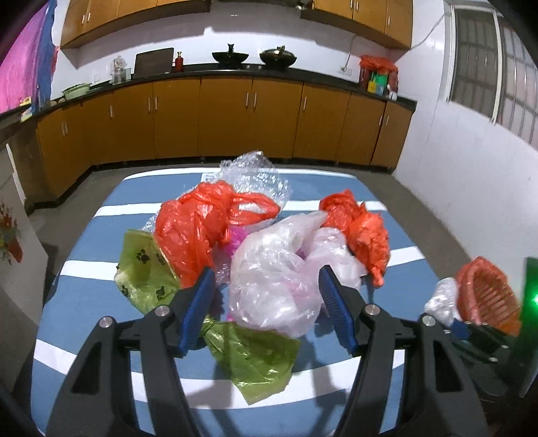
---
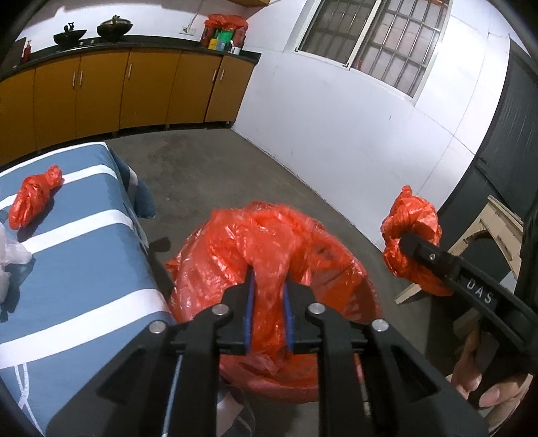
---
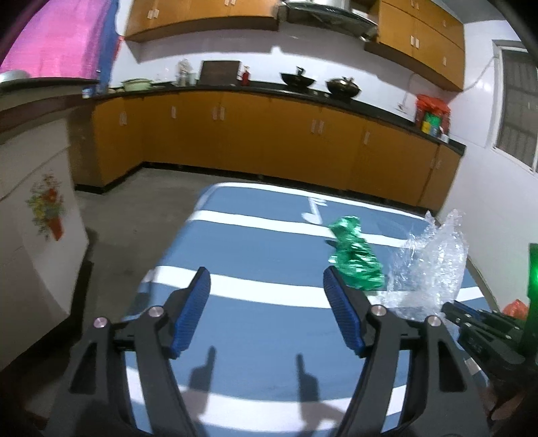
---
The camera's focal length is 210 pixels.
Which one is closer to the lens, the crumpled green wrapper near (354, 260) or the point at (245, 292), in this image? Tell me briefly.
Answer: The point at (245, 292) is nearer.
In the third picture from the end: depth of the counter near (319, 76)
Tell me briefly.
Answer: 167 centimetres from the camera.
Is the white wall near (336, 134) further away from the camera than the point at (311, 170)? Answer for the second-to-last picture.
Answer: No.
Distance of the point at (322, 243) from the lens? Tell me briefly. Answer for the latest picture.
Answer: The point at (322, 243) sits about 30 centimetres away.
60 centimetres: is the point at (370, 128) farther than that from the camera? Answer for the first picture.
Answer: Yes.
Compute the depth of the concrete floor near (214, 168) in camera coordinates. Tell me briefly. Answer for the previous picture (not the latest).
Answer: Close to 133 centimetres.
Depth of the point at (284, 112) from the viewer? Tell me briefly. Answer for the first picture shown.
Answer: It's 141 centimetres away.
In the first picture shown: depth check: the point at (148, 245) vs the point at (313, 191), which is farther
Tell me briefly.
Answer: Probably the point at (313, 191).
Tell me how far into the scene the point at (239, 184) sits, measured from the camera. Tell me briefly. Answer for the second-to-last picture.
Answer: The point at (239, 184) sits about 128 centimetres away.
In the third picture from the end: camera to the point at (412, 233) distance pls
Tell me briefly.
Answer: Somewhere near 114 centimetres.
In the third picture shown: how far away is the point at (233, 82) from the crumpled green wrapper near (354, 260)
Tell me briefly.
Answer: About 203 centimetres.
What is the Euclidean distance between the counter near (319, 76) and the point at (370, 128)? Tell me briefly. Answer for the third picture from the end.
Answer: It's about 76 centimetres.
